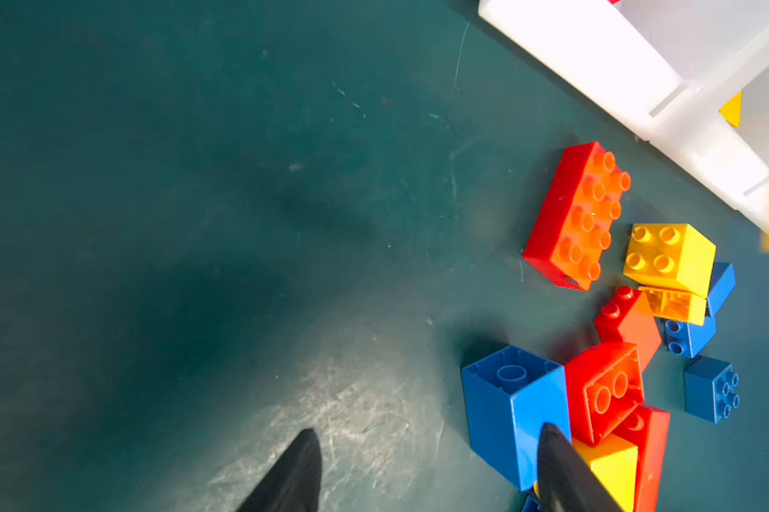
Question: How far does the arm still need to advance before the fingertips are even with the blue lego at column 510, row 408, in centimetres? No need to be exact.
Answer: 3 centimetres.

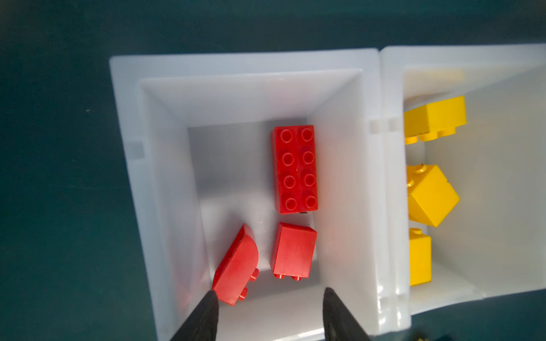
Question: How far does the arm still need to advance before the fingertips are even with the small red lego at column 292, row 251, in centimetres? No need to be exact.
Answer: 6 centimetres.

